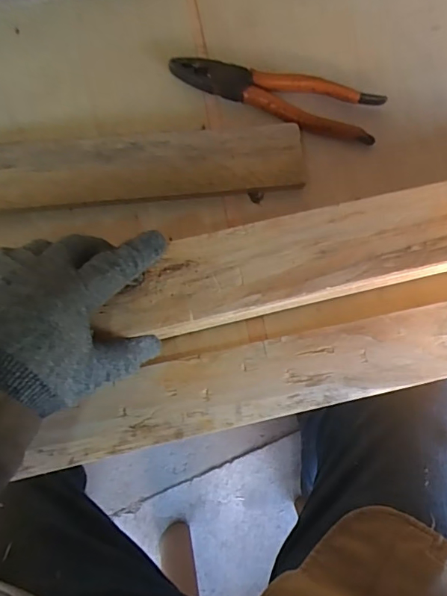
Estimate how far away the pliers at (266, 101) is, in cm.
41.4
